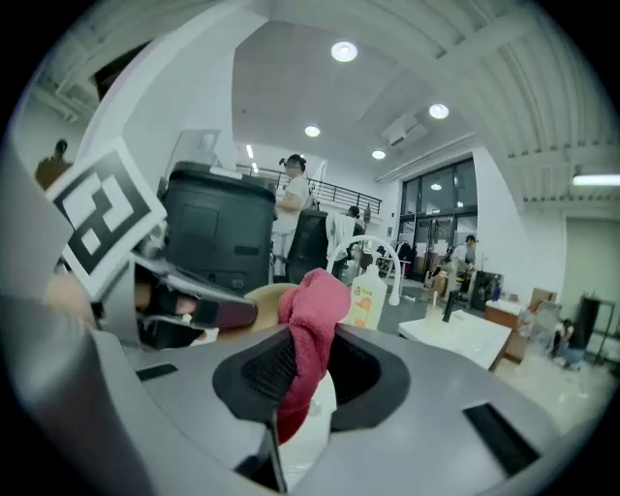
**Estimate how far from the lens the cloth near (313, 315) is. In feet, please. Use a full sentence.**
In camera coordinates, the cloth near (313, 315) has a depth of 0.3 feet.

